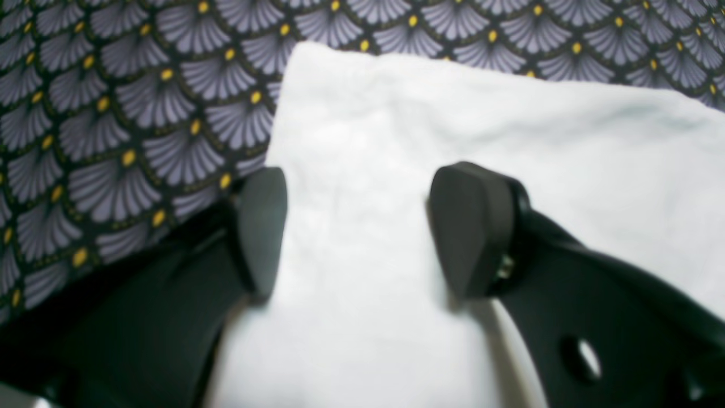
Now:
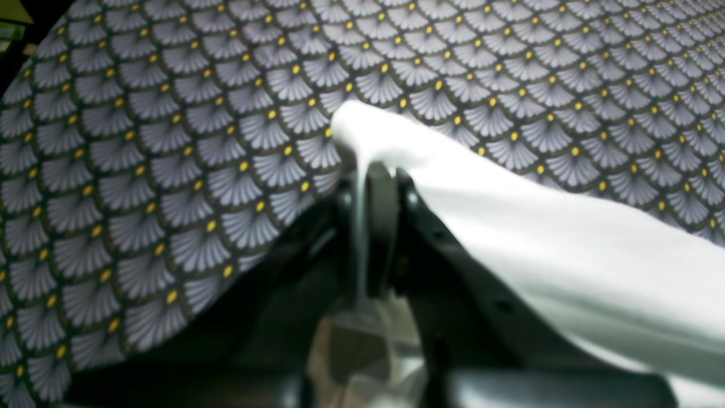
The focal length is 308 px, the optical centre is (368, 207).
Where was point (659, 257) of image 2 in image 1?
out of view
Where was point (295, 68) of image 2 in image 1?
[132, 154]
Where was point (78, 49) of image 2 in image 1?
out of view
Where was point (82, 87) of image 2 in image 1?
out of view
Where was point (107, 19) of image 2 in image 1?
out of view
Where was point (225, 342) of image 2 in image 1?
on the gripper
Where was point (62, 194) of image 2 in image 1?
out of view
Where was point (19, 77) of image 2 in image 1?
out of view
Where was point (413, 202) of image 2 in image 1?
moved
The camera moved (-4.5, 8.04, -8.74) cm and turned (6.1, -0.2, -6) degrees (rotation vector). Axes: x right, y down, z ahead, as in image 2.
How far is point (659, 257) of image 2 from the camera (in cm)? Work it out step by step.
Match in image 1: out of view, so can't triangulate
Estimated depth ≈ 16.4 cm
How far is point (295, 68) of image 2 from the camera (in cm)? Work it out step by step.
Match in image 1: (132, 154)
Lens distortion: small
Without the rotation = (132, 154) rotated by (-6.1, 0.2, 6) degrees = (143, 164)
Parallax in x = 143 − 295 = -152 px
Pixels from centre = 143 − 368 = -225 px
Depth = (focal length × move right − pixels from centre × move ahead) ÷ parallax = (308 × (-4.5) − (-225) × (-8.74)) ÷ (-152) = (-1386 − 1966.5) ÷ (-152) = -3352.5 ÷ (-152) = 22.1 cm
